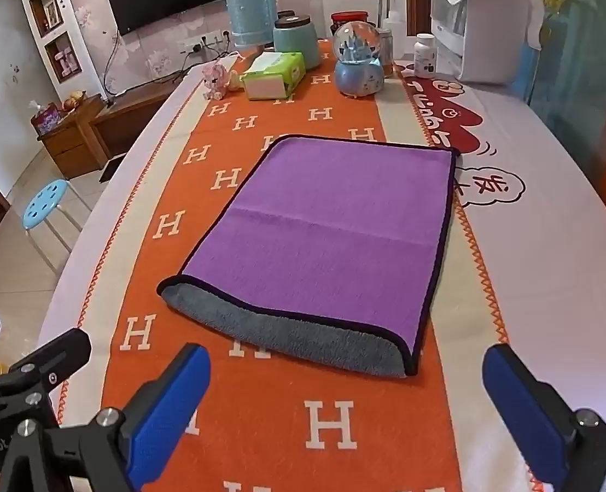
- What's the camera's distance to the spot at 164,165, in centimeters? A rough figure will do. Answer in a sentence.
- The spot at 164,165 has a depth from the camera of 58 centimeters.
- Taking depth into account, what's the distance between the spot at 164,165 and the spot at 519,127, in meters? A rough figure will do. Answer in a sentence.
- The vector from the spot at 164,165 to the spot at 519,127 has a length of 0.67 meters.
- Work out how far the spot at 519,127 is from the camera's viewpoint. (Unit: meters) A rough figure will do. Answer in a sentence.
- The z-distance from the camera to the spot at 519,127 is 0.50 meters.
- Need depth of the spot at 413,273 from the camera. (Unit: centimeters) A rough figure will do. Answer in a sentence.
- In this image, the depth of the spot at 413,273 is roughly 34 centimeters.
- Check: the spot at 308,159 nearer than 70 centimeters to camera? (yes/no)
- Yes.
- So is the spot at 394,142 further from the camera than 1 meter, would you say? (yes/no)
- No.
